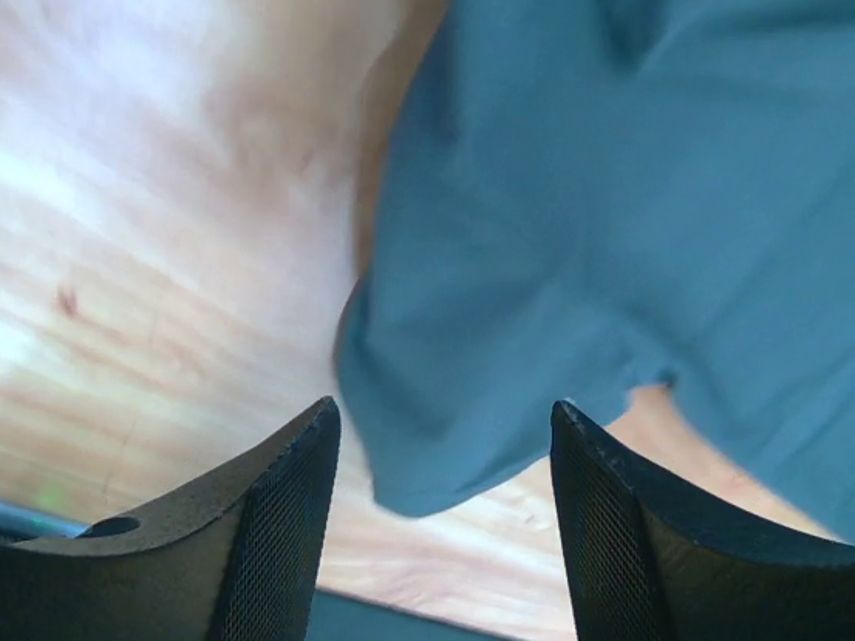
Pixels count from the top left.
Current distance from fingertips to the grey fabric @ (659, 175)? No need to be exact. 13 centimeters
